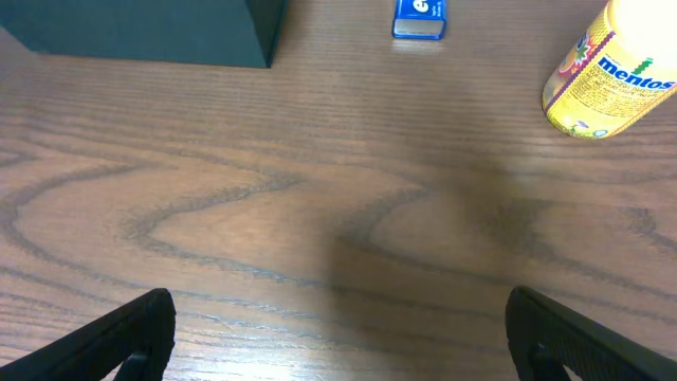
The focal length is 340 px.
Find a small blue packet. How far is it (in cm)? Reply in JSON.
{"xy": [419, 22], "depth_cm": 25.1}
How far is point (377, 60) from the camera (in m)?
0.26
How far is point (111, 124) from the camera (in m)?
0.25
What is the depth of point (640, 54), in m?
0.17
